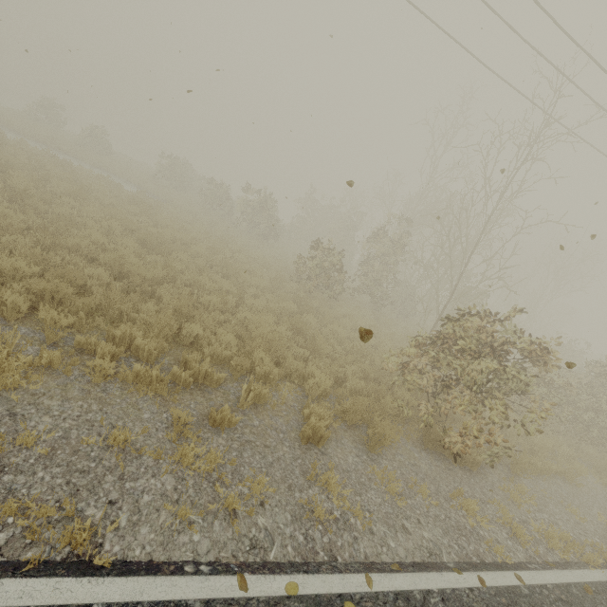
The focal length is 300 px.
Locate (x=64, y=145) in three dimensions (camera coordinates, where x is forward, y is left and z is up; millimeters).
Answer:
(21047, 16607, 10951)

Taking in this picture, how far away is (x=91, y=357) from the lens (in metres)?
4.55

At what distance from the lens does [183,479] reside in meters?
3.46

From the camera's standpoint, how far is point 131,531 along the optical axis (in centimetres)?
276

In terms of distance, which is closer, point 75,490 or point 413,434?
point 75,490

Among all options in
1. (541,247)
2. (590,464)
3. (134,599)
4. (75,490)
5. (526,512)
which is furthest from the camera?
(541,247)

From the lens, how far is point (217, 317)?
7500mm

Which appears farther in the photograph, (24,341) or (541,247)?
(541,247)

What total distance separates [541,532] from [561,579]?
45.7 inches

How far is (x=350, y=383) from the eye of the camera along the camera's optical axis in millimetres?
7309

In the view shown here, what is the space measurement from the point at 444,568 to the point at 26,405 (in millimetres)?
5334

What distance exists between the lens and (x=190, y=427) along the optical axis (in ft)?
12.9

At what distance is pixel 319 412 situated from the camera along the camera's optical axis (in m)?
5.39

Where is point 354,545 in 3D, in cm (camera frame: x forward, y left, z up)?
(360, -60, -287)

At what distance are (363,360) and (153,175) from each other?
80.9 feet

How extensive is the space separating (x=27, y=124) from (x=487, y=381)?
31.8 metres

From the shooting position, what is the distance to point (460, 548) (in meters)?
4.30

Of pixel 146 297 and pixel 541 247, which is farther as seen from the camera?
pixel 541 247

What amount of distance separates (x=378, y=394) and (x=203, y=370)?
421 centimetres

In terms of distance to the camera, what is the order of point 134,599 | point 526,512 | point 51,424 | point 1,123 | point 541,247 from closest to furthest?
point 134,599
point 51,424
point 526,512
point 1,123
point 541,247

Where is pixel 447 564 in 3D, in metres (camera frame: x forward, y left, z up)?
(3.88, -1.84, -3.34)

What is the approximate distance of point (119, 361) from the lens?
472 centimetres

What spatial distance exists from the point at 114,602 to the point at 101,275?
5949mm
